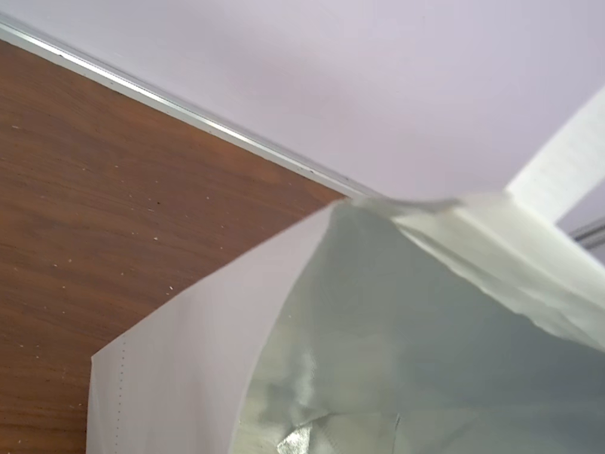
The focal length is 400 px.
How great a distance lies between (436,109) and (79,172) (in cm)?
43.4

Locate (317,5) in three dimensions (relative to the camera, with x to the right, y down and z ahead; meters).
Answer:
(0.008, -0.208, 0.457)

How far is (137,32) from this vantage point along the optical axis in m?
0.444

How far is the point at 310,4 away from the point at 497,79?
0.234m

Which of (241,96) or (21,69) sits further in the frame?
(241,96)

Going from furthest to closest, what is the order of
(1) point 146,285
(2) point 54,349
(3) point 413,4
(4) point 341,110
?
(4) point 341,110
(3) point 413,4
(1) point 146,285
(2) point 54,349

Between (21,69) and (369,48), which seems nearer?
(21,69)

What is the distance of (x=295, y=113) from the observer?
55.6cm

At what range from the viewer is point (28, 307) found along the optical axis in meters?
0.278

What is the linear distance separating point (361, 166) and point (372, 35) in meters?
0.186

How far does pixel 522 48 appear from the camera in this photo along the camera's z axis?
0.521 meters

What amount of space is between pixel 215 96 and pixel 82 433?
1.306 feet

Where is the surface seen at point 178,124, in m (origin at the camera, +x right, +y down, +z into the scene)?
(-0.153, -0.115, 0.487)

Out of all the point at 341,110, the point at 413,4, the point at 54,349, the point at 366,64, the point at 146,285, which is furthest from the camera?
the point at 341,110

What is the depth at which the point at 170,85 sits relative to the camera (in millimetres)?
496

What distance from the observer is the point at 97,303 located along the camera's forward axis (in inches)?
12.47

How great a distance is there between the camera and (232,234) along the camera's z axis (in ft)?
1.512

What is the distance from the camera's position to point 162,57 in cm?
47.0

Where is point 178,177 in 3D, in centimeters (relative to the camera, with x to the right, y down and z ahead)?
(-14.2, -5.1, 44.7)

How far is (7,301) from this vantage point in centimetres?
27.0

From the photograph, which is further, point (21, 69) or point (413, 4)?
point (413, 4)

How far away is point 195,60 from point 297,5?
123 millimetres

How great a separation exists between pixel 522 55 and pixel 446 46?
8.1cm
